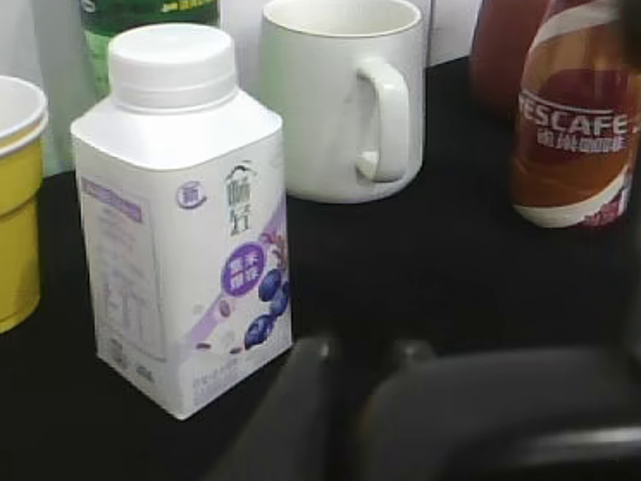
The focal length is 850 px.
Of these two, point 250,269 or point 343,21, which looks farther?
point 343,21

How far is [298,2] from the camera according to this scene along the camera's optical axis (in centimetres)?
44.6

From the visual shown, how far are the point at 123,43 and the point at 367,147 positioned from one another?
0.166m

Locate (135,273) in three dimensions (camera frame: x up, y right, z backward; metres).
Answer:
(-0.010, -0.059, -0.276)

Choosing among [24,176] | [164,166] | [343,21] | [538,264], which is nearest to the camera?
[164,166]

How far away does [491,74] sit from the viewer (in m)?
0.508

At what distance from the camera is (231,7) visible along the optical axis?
48.3cm

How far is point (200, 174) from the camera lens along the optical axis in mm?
258

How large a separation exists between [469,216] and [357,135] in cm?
6.7

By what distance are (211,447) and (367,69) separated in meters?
0.187

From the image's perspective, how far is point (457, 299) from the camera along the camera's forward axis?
350 millimetres

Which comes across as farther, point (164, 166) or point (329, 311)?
point (329, 311)

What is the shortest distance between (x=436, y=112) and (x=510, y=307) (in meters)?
0.207

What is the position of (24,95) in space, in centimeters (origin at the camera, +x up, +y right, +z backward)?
(5.6, -11.3, -32.7)

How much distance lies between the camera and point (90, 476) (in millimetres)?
266

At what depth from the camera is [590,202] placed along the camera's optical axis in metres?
0.386

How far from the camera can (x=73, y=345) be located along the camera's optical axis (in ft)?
1.048

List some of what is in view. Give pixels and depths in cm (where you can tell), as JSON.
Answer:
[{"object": "black handle", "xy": [550, 437]}, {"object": "dark red mug", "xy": [514, 31], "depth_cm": 49.2}]
